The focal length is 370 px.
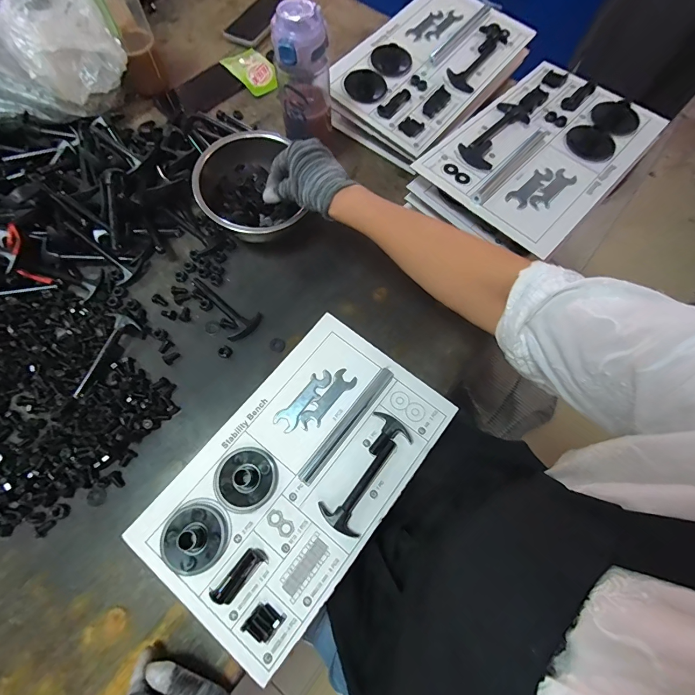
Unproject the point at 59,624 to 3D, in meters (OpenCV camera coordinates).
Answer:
(-0.314, 0.303, 0.407)

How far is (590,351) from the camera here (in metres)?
0.27

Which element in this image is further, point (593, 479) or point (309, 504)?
point (309, 504)

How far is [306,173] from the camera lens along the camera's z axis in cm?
44.8

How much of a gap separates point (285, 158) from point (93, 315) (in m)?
0.35

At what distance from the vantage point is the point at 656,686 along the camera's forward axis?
16.1 cm

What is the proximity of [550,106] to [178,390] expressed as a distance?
723mm

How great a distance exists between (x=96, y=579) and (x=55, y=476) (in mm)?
128

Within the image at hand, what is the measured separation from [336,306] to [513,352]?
0.27 m

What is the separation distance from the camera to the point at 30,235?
20.98 inches

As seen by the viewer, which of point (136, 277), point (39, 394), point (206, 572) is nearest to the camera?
point (206, 572)

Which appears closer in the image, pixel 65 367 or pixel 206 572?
pixel 206 572

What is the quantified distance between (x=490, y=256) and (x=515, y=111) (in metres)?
0.35

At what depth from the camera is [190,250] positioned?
57.4 cm

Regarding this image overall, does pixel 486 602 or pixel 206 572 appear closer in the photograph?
pixel 486 602

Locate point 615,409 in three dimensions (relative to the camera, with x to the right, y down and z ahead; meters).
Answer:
(0.194, 0.045, 0.270)

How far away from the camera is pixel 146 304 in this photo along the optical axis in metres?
0.54

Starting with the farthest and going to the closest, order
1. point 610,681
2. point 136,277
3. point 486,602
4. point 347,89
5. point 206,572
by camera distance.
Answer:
point 347,89, point 136,277, point 206,572, point 486,602, point 610,681

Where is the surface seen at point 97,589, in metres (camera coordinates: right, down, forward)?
(-0.281, 0.271, 0.418)

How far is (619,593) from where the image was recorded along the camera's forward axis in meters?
0.19

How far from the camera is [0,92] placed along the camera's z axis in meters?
0.59

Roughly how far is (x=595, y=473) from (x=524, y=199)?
0.40 meters

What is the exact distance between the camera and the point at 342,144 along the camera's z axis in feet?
2.15
